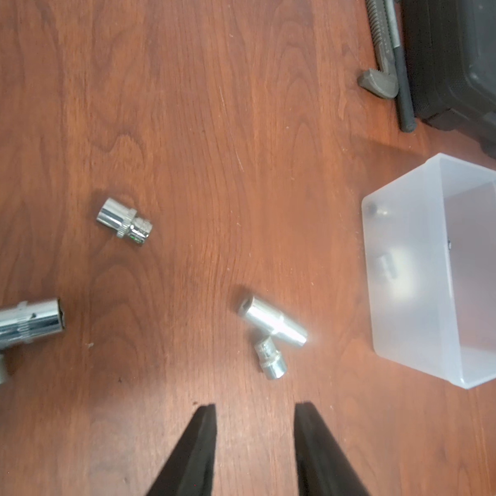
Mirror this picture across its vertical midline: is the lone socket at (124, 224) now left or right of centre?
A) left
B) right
B
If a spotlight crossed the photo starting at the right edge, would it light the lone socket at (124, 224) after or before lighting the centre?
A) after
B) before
A
